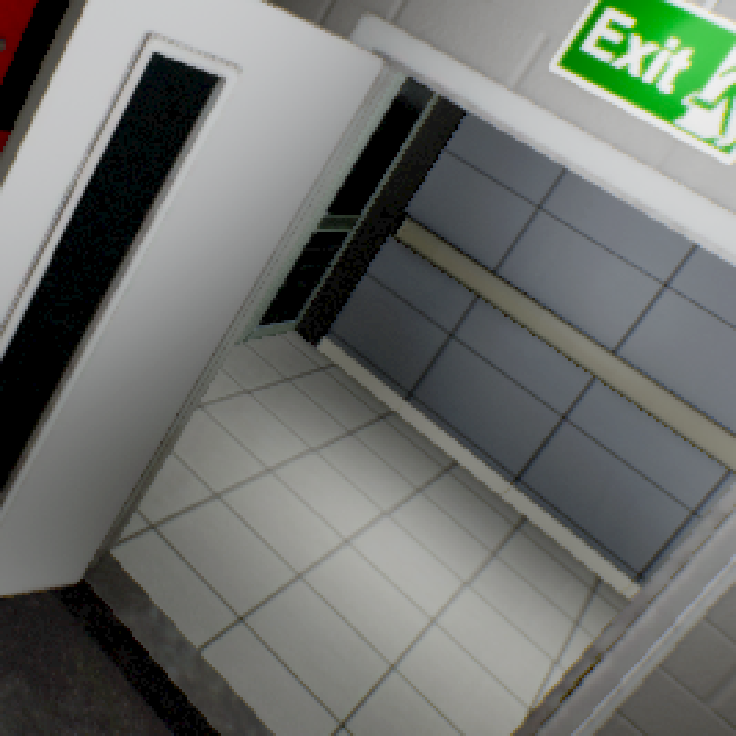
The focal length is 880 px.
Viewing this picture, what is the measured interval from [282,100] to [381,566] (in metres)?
2.74

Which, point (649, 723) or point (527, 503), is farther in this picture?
point (527, 503)

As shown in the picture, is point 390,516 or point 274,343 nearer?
point 390,516

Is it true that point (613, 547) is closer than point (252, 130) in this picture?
No

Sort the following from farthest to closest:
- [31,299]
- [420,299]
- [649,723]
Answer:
[420,299], [649,723], [31,299]

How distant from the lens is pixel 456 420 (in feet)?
19.8

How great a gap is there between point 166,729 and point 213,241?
61.8 inches

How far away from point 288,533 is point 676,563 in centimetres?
210

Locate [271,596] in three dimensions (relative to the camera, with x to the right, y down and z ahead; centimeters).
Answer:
(-43, 91, 377)

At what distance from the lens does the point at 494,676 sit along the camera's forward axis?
4294 millimetres

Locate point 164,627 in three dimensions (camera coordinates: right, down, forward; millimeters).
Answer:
(-754, 911, 3253)

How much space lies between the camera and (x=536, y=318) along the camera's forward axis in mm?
5684

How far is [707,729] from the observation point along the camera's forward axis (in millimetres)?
2467

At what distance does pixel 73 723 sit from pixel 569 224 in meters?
4.04

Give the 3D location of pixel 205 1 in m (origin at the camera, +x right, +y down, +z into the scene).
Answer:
(-0.37, -0.84, 1.89)

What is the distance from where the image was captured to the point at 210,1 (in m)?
1.90

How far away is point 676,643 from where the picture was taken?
8.07 feet

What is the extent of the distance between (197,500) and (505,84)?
2382mm

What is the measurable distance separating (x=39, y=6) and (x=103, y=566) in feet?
6.87

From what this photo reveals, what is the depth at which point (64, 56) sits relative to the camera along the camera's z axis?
1729 millimetres

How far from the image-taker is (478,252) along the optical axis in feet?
19.1

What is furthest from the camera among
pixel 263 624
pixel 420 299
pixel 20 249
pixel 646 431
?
pixel 420 299

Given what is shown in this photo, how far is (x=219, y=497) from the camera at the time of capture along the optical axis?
4110 mm
